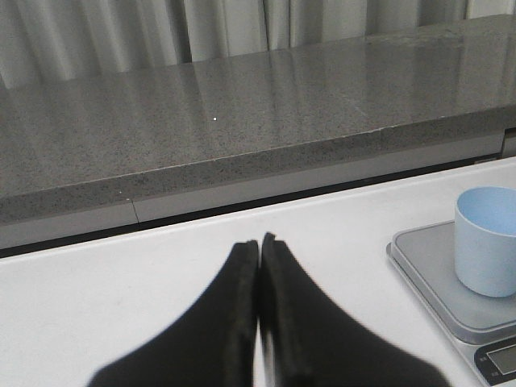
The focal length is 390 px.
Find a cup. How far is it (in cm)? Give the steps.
Position in the image: (484, 209)
Edge pixels: (485, 186), (485, 295)
Size in pixels = 295 - 186 = 109 px
True size ≈ 10.0 cm
Depth = focal length × true size / size in pixels = 390 × 10.0 / 109 = 35.8 cm
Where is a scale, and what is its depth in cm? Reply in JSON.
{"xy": [477, 322], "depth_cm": 35.0}
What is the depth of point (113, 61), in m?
1.055
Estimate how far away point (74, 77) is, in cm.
103.6
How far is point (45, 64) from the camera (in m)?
1.029
